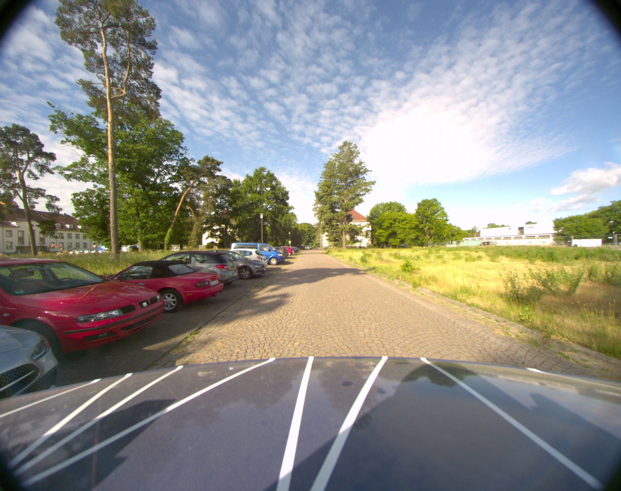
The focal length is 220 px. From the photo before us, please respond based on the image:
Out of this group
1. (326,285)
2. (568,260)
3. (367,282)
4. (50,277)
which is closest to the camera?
(50,277)

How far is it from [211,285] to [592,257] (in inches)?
819

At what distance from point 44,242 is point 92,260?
10778 cm

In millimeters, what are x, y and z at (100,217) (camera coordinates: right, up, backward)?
(-51703, 7430, -53296)

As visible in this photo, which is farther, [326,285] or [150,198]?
[150,198]

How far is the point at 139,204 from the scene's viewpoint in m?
37.3

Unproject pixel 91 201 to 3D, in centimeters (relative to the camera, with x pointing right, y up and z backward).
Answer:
(-5298, 1108, -5251)

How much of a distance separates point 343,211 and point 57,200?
5593 centimetres

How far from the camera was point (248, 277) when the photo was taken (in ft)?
35.0

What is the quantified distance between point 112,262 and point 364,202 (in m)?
52.3

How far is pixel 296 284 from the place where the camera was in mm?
9558

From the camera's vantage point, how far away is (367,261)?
17042mm

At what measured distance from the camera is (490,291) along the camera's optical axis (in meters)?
7.42

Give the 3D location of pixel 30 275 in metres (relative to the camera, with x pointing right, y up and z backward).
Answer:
(-4.66, -0.45, -3.61)

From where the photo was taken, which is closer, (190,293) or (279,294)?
(190,293)

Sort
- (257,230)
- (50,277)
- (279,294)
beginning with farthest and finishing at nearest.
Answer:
(257,230) → (279,294) → (50,277)

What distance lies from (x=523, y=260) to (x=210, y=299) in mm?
21606

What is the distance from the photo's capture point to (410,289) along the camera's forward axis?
831cm

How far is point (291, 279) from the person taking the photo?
11.2 meters

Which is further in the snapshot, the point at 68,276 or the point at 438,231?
the point at 438,231

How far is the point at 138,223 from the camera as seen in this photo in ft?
122

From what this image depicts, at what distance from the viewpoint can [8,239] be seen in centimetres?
6937

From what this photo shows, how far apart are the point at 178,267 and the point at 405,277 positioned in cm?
863
